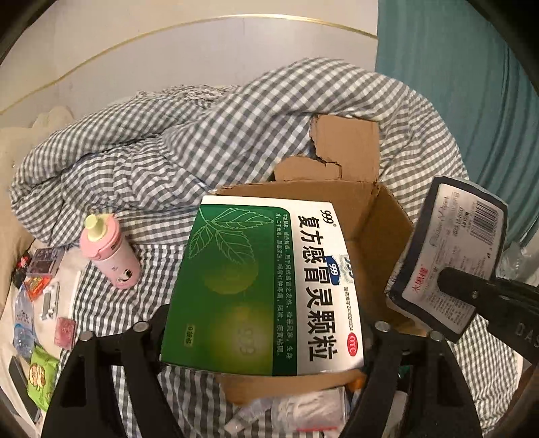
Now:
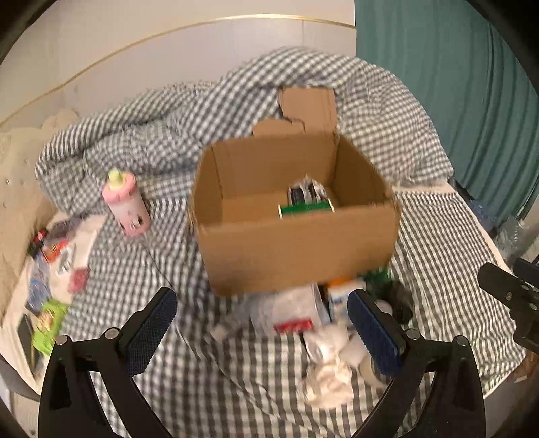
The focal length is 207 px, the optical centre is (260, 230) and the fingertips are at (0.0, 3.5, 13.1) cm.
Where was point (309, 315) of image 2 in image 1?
[335, 422]
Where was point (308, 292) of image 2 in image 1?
[335, 399]
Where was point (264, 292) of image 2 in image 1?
[283, 394]
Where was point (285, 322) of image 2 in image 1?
[309, 428]
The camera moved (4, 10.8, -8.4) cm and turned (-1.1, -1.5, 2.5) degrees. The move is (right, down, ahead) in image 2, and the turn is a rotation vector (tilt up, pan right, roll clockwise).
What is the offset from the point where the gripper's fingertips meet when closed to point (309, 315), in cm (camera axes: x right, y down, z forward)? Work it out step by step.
Same point in image 1: (335, 422)
Lens distortion: too large to triangulate
Depth ≈ 24.3 cm
Right of the camera ≈ 6.2 cm
Down from the camera ≈ 10.7 cm
From the fingertips = (right, down, depth) - fingertips = (6.2, 10.7, 24.3) - (0.0, 3.5, 13.1) = (6.2, 7.2, 11.2) cm
Would the fingertips close on that exact spot? no
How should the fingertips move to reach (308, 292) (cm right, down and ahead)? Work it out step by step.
Same point in image 1: (335, 399)
Lens distortion: too large to triangulate
Depth ≈ 26.7 cm
Right of the camera ≈ 6.4 cm
Down from the camera ≈ 8.3 cm
From the fingertips = (right, down, depth) - fingertips = (6.4, 8.3, 26.7) - (0.0, 3.5, 13.1) = (6.4, 4.8, 13.6) cm
Would the fingertips close on that exact spot? no
